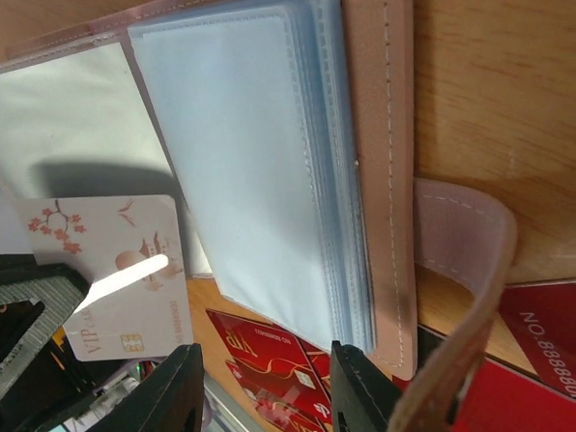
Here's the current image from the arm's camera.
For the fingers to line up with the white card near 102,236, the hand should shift 6 centimetres left.
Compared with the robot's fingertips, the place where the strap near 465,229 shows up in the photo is higher.
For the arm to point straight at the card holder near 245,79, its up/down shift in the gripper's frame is 7 centimetres up.
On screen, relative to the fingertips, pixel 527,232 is higher.
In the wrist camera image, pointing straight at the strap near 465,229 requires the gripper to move up.
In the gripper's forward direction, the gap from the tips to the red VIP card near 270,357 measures 7 centimetres.
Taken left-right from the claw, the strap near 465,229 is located 4 centimetres right.
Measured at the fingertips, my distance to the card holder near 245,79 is 7 centimetres.
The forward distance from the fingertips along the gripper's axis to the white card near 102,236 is 5 centimetres.
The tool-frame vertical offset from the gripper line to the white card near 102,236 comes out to 1 centimetre up.
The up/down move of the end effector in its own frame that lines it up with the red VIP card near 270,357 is 7 centimetres down.
